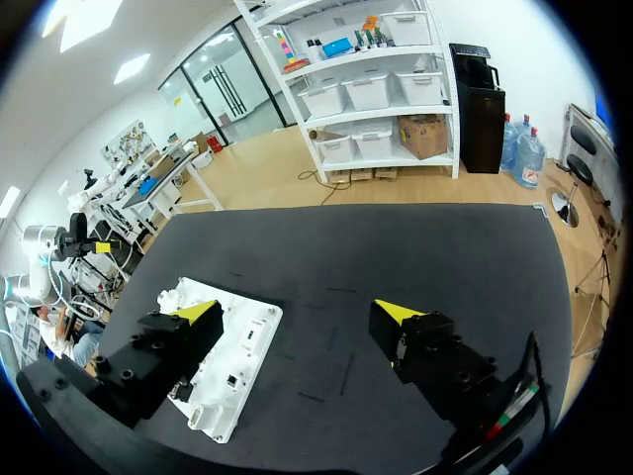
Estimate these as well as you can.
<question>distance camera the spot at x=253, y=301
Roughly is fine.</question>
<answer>33 cm</answer>
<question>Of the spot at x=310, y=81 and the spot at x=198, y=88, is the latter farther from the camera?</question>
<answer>yes</answer>
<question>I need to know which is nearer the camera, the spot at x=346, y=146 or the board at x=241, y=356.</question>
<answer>the board at x=241, y=356</answer>
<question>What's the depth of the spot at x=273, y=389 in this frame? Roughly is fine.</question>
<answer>22 cm</answer>
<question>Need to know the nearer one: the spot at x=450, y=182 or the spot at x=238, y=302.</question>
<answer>the spot at x=238, y=302</answer>
